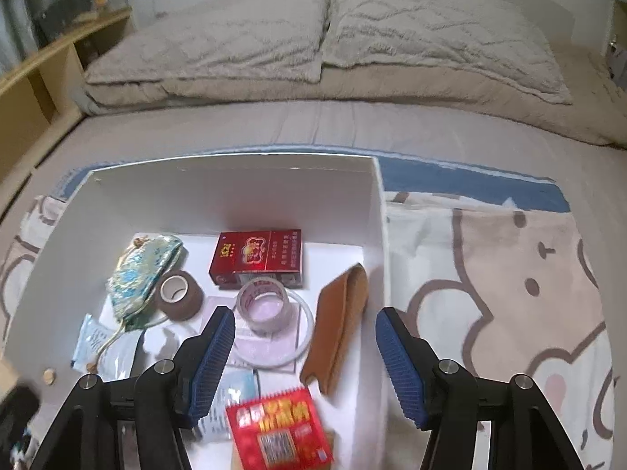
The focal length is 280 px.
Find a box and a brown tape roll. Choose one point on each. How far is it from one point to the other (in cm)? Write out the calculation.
Box: pixel (243, 257), depth ≈ 25.8 cm
Brown tape roll: pixel (178, 293), depth ≈ 24.1 cm
Offset across the image ≈ 7.1 cm
Depth offset = 25.8 - 24.1 = 1.7 cm
Total distance = √(offset across the image² + depth offset²) = √(7.1² + 1.7²) = 7.3 cm
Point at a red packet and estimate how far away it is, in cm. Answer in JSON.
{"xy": [278, 434], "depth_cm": 15.7}
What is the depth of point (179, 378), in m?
0.069
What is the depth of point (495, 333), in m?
0.212
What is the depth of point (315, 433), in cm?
16.0
